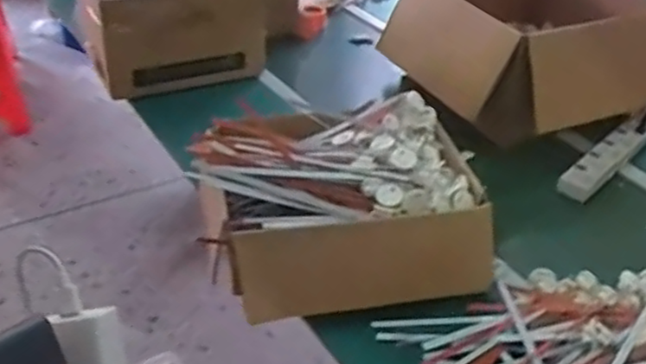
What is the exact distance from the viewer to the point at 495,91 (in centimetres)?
131.9

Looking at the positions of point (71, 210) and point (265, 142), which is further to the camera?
point (71, 210)

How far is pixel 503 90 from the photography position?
132.0 centimetres

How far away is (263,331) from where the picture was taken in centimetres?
176.8

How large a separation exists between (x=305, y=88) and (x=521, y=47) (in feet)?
2.44

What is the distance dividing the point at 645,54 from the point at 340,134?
72.1cm

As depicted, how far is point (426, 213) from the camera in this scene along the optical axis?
97.8 centimetres

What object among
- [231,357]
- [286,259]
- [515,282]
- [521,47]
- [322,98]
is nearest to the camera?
[286,259]

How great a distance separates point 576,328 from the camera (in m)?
0.90

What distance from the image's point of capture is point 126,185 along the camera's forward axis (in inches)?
83.97

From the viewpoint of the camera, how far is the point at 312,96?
75.21 inches

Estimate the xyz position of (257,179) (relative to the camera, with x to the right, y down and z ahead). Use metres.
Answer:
(-0.096, -0.004, 0.997)

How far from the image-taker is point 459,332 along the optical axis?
0.92 m

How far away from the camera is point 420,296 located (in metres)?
0.99

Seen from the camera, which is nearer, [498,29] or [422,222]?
[422,222]

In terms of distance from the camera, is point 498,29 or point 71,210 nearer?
point 498,29

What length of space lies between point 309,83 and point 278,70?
0.11 metres

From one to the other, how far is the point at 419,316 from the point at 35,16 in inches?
90.37

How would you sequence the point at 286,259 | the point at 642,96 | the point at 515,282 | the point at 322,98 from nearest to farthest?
1. the point at 286,259
2. the point at 515,282
3. the point at 642,96
4. the point at 322,98

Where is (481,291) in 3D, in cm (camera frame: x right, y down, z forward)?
(23.2, 16.1, 100.0)

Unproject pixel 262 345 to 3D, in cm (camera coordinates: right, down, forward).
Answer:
(-15.5, 41.8, 174.6)

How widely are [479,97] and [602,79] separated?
0.30 meters

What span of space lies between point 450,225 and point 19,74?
1830 millimetres
